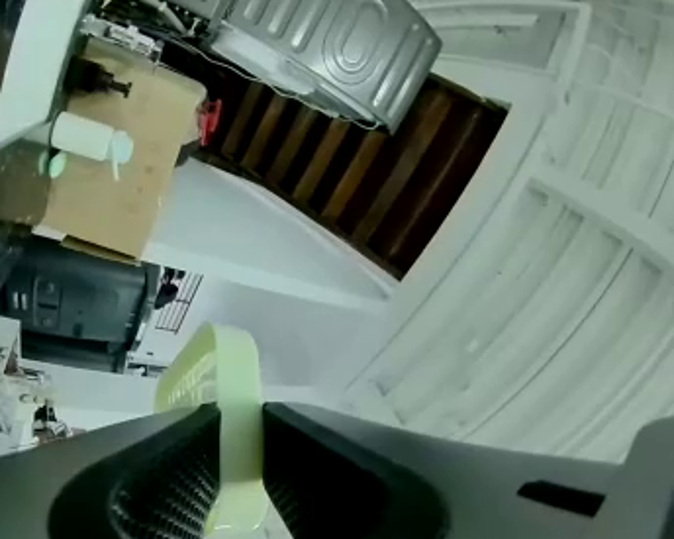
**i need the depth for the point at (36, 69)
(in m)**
0.25 m.

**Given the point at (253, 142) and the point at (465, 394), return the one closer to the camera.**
The point at (465, 394).

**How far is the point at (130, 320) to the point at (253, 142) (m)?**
1.79 m.

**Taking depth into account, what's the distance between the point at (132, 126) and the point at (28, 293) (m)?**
1.03 m.

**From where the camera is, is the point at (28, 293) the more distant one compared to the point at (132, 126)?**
Yes.

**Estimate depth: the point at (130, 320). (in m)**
1.27 m.

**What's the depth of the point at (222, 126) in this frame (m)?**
2.43 m.

